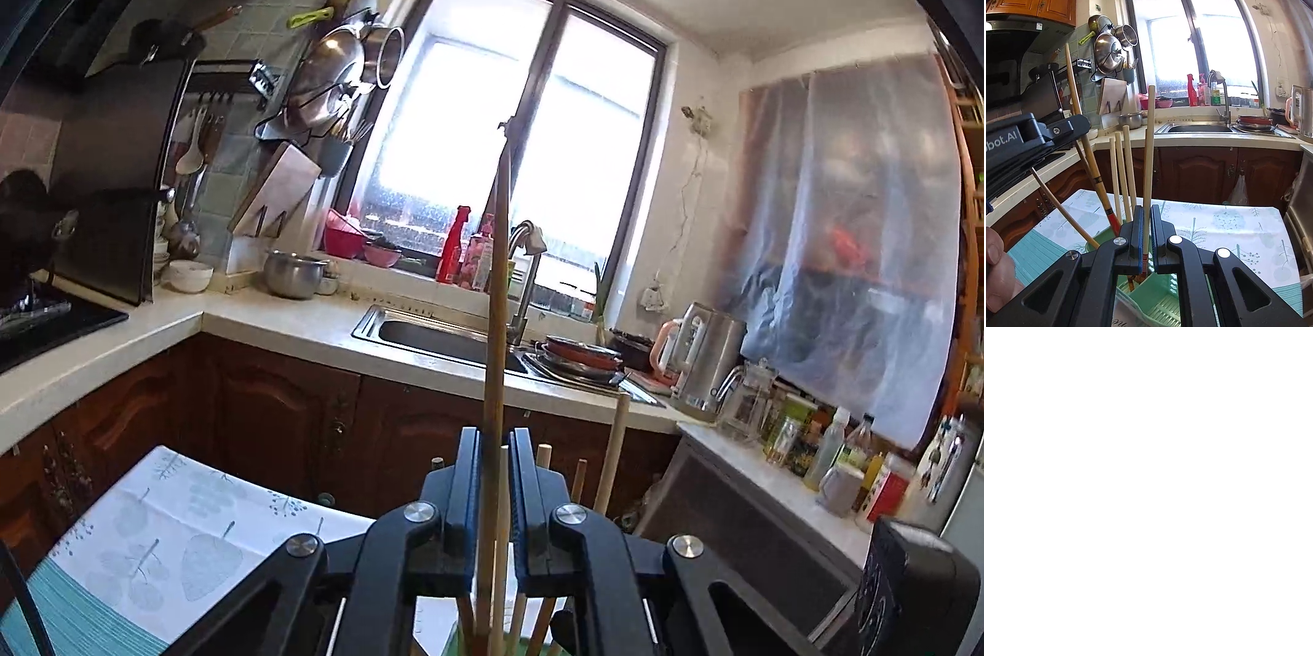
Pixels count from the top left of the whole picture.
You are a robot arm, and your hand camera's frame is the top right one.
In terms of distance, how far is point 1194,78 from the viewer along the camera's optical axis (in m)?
1.14

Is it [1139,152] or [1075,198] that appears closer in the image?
[1075,198]

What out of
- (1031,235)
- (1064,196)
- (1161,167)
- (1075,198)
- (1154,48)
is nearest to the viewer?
(1031,235)

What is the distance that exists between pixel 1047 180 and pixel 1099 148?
12.98 inches

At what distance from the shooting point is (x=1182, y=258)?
0.207ft

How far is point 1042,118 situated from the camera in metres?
0.67

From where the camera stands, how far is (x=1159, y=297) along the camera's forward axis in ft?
0.47

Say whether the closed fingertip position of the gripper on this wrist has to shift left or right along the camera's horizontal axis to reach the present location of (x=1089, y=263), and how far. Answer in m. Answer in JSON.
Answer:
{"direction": "left", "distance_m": 0.026}

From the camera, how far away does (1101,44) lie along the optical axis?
29.24 inches

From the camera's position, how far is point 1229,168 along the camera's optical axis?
62.6cm

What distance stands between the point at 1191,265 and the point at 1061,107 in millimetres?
813

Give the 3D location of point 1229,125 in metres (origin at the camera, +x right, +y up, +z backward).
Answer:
(0.546, 0.268, -0.924)

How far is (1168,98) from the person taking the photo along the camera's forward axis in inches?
44.74

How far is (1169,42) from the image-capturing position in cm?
110.5

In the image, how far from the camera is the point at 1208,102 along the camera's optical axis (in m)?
1.08

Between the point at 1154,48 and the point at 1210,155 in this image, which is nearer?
the point at 1210,155

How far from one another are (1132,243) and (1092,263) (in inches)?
0.99

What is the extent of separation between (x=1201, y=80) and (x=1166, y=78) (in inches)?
13.01

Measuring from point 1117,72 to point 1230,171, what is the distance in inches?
40.29

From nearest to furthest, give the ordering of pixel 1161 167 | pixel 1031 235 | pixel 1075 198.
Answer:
pixel 1031 235 → pixel 1075 198 → pixel 1161 167

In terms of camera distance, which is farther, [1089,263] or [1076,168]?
[1076,168]

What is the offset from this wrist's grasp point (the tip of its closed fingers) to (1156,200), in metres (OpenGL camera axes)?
(0.021, -0.053, -0.266)

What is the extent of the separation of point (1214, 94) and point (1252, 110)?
1.103ft

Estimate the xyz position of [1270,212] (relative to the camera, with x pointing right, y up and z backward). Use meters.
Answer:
(0.302, -0.114, -0.279)

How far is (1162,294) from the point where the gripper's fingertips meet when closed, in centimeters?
12.8

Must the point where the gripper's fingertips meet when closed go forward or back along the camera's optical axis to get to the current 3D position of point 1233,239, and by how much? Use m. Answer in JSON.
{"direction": "forward", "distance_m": 0.109}

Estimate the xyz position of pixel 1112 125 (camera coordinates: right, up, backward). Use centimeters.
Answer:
(-25.5, 27.2, -103.3)
